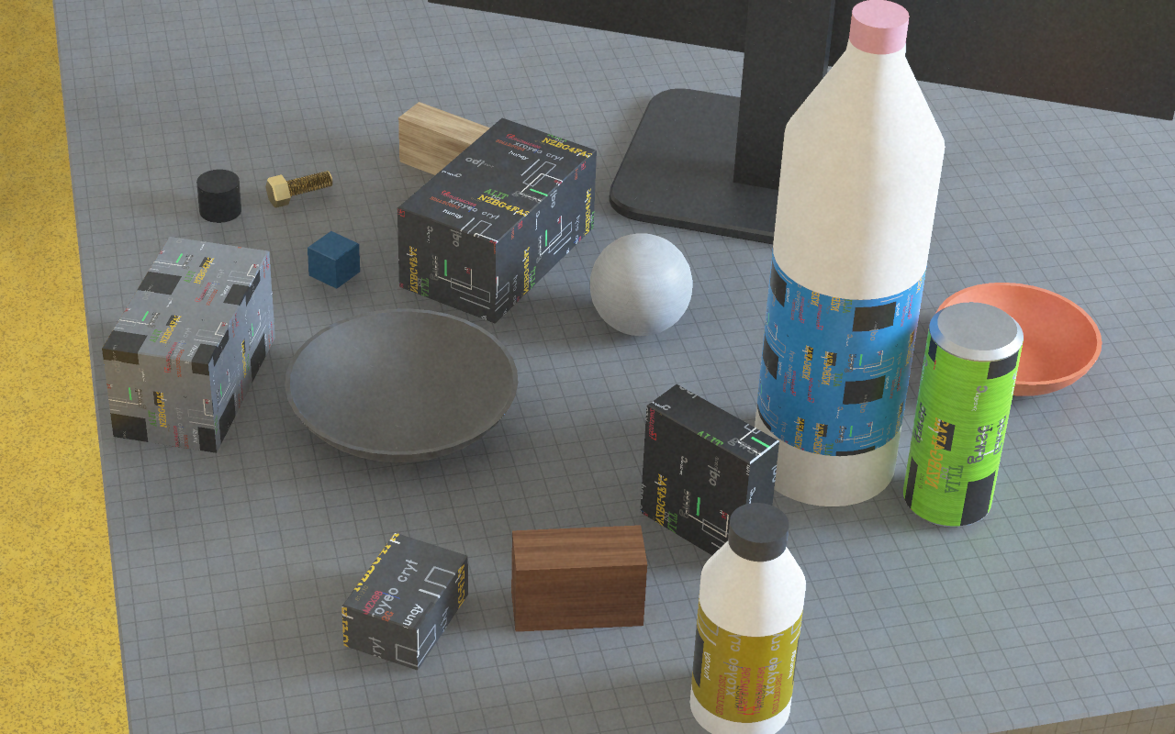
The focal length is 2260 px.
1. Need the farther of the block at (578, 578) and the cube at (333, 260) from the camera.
the cube
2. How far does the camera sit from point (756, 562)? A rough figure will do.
1.1 m
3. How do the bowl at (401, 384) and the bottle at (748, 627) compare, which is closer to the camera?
the bottle
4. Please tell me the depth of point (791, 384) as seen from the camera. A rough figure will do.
1.3 m
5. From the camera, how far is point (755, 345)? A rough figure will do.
1.5 m
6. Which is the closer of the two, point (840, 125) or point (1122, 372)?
point (840, 125)
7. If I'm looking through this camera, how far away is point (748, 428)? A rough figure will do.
1.3 m
